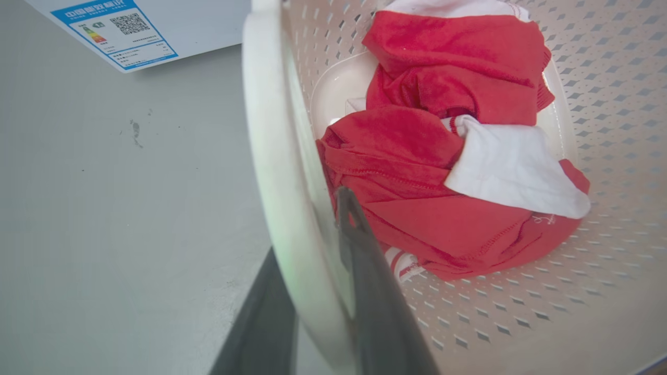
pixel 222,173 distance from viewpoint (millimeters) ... 365
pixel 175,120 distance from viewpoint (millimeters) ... 370
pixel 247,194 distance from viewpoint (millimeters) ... 364
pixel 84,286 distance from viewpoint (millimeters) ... 334
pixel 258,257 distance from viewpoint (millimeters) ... 352
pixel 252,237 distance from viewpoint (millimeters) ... 357
